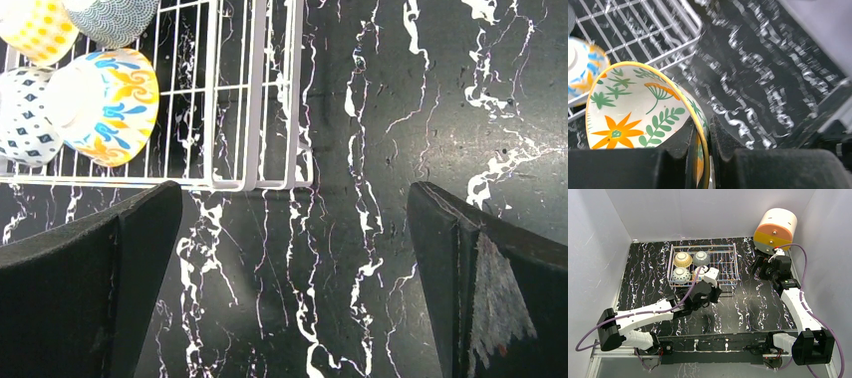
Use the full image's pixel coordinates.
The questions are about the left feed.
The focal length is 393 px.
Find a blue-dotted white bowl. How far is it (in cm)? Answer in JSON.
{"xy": [21, 116], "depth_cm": 39.4}
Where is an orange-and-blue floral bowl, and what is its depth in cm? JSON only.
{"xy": [105, 105], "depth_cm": 34.1}
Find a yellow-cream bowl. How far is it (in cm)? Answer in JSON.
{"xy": [31, 11], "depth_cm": 40.5}
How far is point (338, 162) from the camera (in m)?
0.337
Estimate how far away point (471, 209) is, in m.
0.111
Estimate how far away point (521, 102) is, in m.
0.282
